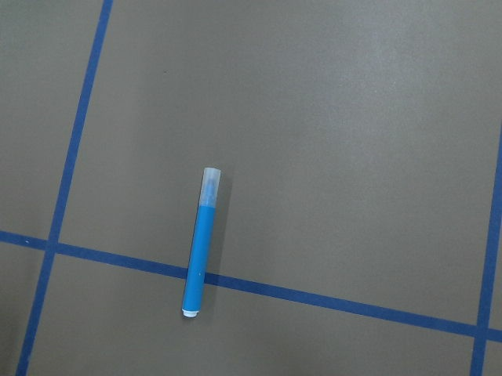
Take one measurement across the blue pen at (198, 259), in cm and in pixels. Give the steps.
Physical size ≈ 13.4 cm
Opposite edges: (189, 316), (213, 167)
Apparent size = √((213 − 189)² + (316 − 167)²) = 151 px
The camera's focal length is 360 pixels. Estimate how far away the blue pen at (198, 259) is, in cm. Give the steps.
Distance from the camera = focal length × physical size / apparent size = 360 × 13.4 / 151 = 31.9 cm
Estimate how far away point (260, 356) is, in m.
0.320
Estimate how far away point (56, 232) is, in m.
0.345
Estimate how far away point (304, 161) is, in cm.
33.8
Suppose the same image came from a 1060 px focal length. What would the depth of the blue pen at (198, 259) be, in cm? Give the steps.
Distance from the camera = focal length × physical size / apparent size = 1060 × 13.4 / 151 = 94.1 cm
